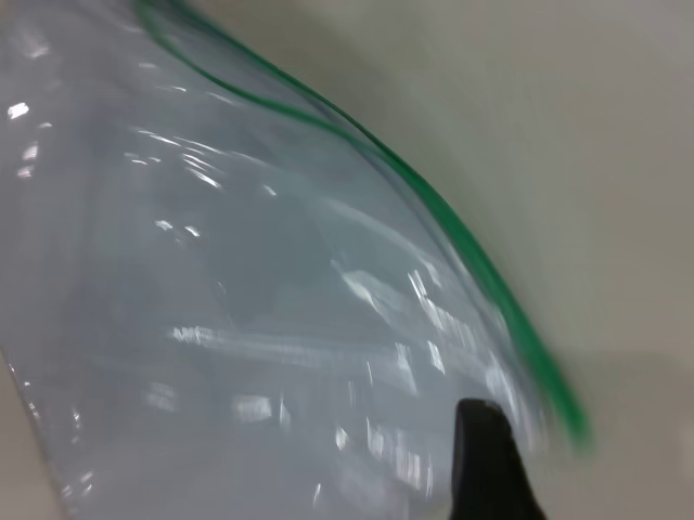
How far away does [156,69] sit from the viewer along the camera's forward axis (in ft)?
1.13

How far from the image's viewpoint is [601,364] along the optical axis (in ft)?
0.96

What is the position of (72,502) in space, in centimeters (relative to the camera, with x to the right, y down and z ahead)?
(-12.5, 11.1, 31.1)

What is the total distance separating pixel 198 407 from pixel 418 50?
0.670 ft

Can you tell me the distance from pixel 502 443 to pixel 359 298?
204 mm

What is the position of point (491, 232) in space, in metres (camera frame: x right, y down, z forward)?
(0.070, -0.016, 0.309)

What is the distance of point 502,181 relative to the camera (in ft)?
1.03

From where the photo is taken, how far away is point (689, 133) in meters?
0.31

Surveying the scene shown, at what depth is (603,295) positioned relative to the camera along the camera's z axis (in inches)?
11.73

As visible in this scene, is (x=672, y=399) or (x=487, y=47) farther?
(x=487, y=47)

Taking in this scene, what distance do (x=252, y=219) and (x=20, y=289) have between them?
0.12m

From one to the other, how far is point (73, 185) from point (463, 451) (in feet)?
0.95

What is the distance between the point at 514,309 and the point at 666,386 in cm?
7.1

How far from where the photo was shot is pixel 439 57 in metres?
0.33

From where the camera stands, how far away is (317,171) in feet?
1.06

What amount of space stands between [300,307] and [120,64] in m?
0.16

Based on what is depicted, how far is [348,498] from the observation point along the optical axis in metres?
0.29

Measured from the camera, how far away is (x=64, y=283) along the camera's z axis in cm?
33.0

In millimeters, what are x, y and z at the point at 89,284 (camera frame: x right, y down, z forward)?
(-124, 9, 329)

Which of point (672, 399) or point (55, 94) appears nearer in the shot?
point (672, 399)
